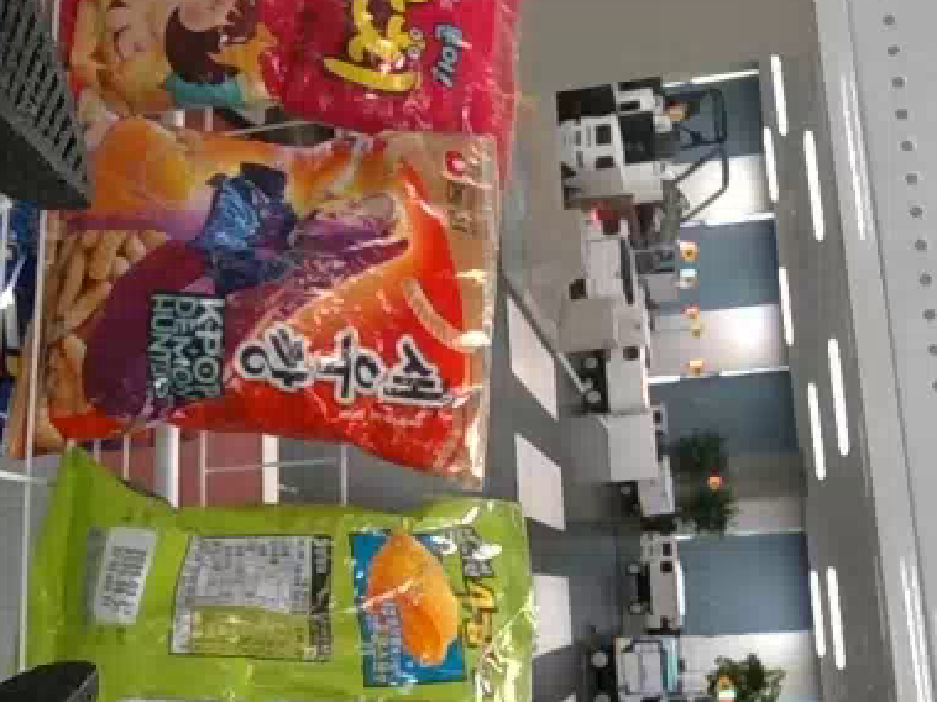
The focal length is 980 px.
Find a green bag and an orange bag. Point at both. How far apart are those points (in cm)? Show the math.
Green bag: at (317, 671), depth: about 40.1 cm
Orange bag: at (245, 283), depth: about 42.7 cm
Difference across the image: about 16.8 cm
Depth difference = 42.7 - 40.1 = 2.6 cm
Total distance = sqrt(difference across the image^2 + depth difference^2) = sqrt(16.8^2 + 2.6^2) = 17.0 cm
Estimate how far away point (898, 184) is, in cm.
43.9
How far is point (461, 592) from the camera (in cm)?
43.8
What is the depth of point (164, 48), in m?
0.441
